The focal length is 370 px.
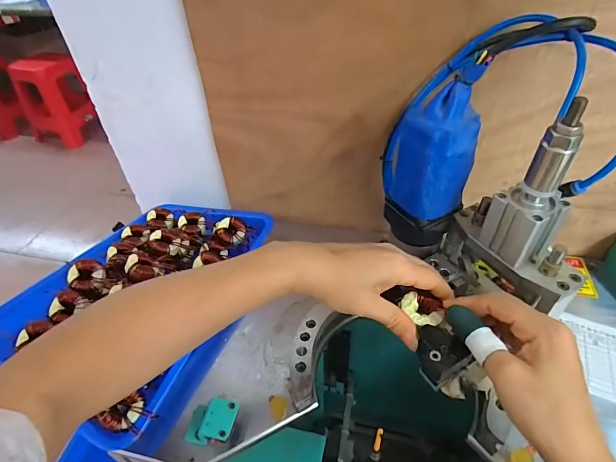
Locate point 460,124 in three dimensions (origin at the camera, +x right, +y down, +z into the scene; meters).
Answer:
(0.129, -0.091, 0.319)

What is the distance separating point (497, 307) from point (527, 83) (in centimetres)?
25.5

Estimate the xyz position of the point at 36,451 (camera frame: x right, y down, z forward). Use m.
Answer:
(-0.165, 0.134, 0.226)

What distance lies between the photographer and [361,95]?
0.434m

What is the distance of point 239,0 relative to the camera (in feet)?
1.333

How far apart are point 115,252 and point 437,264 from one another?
41.4 cm

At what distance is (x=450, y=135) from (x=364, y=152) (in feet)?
0.622

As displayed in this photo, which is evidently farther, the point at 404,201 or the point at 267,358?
the point at 267,358

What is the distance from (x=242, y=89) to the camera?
0.477 meters

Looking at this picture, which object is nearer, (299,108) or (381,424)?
(299,108)

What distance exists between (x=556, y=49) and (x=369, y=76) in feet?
0.597

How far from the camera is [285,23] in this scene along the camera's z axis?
0.411 meters

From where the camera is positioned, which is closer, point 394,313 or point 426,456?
point 394,313

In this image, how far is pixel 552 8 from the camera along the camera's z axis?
35.2 cm

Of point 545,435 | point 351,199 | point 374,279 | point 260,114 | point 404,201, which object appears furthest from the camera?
point 351,199

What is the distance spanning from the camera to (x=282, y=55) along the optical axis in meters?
0.437

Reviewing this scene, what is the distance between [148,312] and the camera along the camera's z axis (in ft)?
0.895

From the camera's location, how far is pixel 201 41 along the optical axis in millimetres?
444

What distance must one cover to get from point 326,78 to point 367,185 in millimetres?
164

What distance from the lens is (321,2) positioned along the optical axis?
386mm

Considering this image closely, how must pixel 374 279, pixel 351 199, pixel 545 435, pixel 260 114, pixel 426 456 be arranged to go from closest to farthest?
pixel 545 435 → pixel 374 279 → pixel 260 114 → pixel 351 199 → pixel 426 456

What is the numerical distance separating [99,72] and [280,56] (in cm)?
27.6

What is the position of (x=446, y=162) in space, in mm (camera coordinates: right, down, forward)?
(121, -60, 327)
